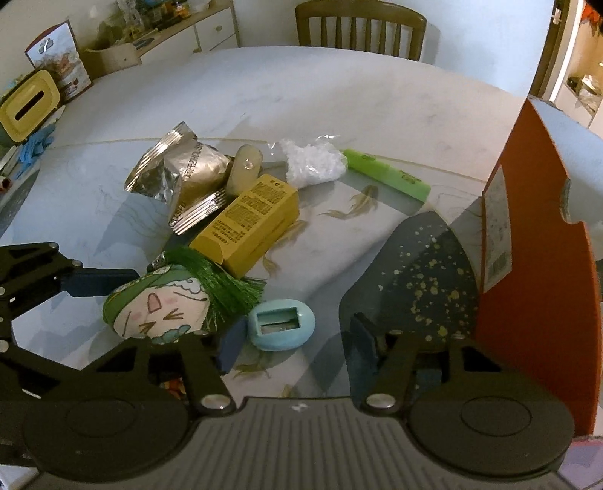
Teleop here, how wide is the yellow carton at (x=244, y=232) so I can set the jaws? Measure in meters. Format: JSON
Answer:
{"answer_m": 0.039}
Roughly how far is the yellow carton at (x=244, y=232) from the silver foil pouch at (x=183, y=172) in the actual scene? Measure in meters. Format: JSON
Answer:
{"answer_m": 0.071}
